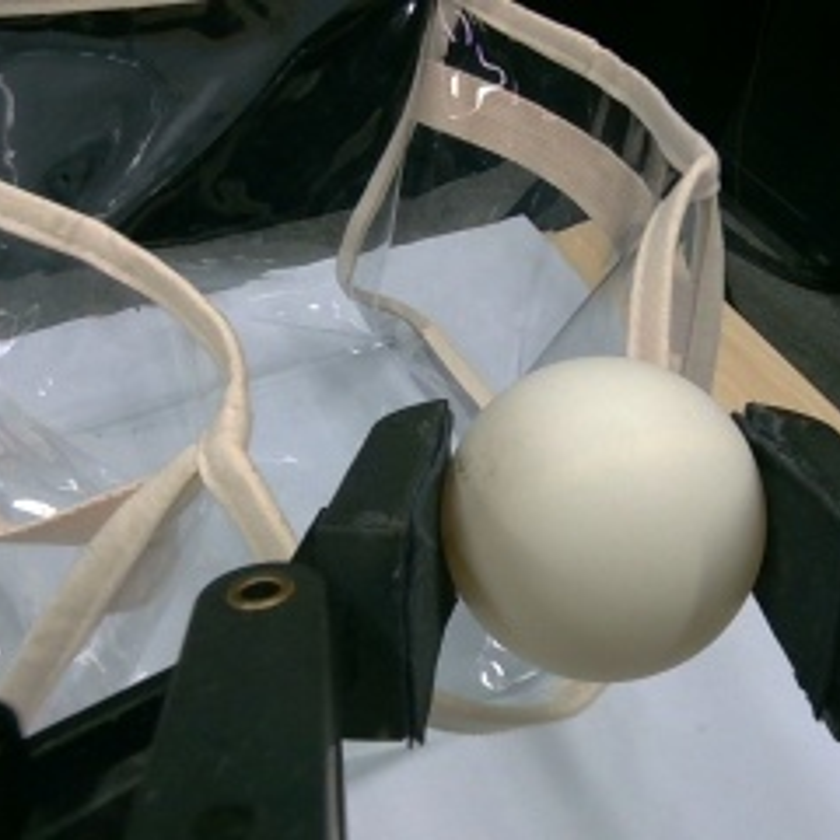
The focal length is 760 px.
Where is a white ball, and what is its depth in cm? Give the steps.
Position in the image: (603, 519)
Endpoints: (490, 405), (718, 632)
Size in pixels = sqrt((718 - 490)^2 + (632 - 405)^2) = 322 px
Physical size: about 3.8 cm
Depth = focal length * physical size / size in pixels = 760 * 3.8 / 322 = 9.0 cm
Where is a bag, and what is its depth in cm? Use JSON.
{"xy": [204, 229], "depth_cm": 31.5}
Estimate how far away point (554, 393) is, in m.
0.091
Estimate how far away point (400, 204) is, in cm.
34.7
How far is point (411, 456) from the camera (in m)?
0.088
